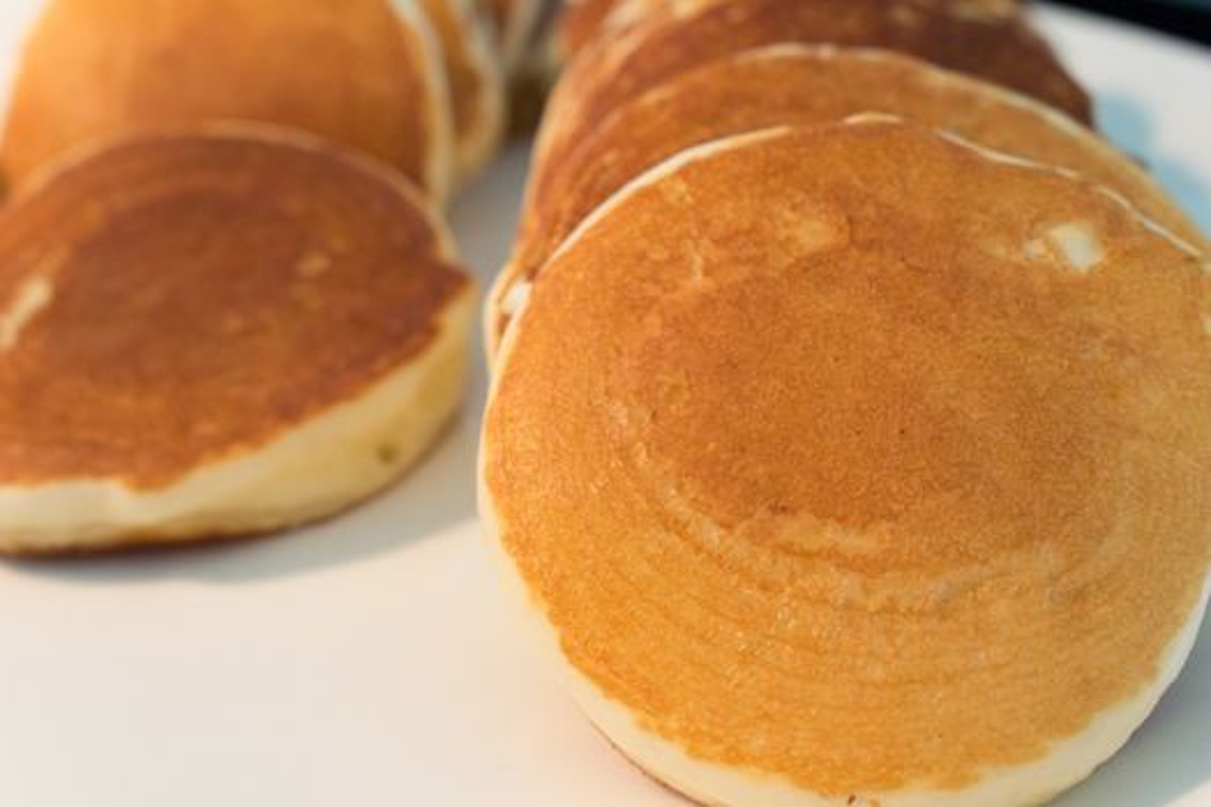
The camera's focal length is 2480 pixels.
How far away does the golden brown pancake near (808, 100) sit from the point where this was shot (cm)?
37.5 cm
